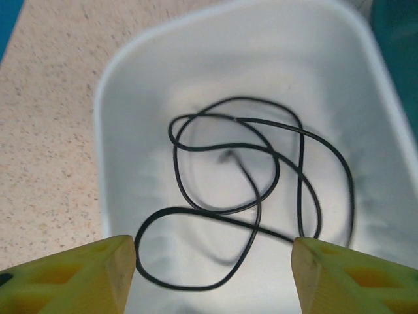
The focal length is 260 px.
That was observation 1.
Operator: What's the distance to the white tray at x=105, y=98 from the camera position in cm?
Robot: 16.2 cm from the camera.
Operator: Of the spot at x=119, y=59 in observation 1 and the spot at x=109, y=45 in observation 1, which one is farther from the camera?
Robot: My answer is the spot at x=109, y=45 in observation 1.
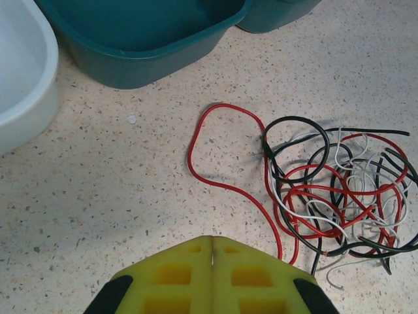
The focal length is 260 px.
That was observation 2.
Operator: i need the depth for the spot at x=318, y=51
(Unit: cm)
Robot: Its depth is about 32.1 cm.
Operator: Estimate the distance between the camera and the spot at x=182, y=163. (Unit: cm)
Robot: 22.0 cm or so.
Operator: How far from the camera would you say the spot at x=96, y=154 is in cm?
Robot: Roughly 19.9 cm from the viewpoint.
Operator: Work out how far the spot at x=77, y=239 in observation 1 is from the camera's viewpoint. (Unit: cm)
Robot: Somewhere near 21.8 cm.
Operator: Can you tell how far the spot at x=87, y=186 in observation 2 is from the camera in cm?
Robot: That's 19.0 cm.
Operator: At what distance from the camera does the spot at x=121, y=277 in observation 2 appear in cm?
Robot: I'd estimate 6.3 cm.
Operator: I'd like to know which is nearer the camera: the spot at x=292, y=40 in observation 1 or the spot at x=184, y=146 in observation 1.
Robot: The spot at x=292, y=40 in observation 1, it seems.
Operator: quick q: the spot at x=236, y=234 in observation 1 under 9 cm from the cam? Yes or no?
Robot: no
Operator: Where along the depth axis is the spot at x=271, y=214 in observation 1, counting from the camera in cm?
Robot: I'd say 18.4 cm.
